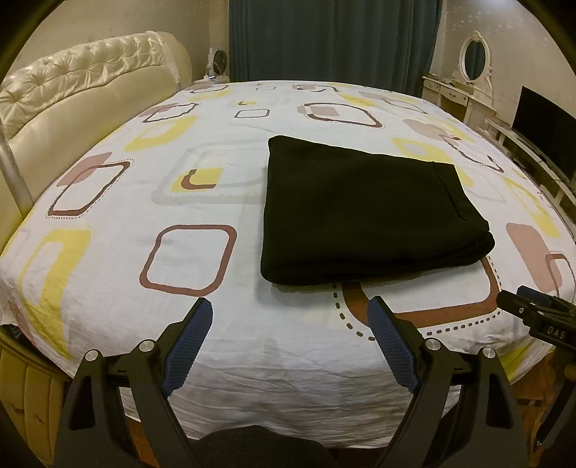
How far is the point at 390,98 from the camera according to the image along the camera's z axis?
39.24 inches

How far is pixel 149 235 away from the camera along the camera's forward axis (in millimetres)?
255

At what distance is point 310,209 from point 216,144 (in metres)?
0.348

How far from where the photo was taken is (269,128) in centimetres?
50.4

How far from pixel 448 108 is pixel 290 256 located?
2918 mm

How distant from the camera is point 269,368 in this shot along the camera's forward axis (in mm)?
157

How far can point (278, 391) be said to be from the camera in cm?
14.7

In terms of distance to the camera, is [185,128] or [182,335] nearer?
[182,335]

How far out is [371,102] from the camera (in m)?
0.820

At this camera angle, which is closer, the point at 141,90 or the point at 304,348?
the point at 304,348

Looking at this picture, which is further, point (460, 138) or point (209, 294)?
point (460, 138)

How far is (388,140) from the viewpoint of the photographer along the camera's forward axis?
487 mm

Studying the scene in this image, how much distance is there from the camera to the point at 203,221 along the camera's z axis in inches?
10.68

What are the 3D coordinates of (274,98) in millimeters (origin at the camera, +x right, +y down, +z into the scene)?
(-67, -596, 785)

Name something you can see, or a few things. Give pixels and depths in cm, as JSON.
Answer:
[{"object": "black pants", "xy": [367, 212], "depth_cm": 21.4}, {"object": "bed", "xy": [223, 360], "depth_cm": 15.8}]

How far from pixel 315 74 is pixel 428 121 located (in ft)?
7.254

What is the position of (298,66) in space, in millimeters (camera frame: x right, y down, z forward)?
(112, -2193, 2145)

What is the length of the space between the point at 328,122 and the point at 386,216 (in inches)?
17.93
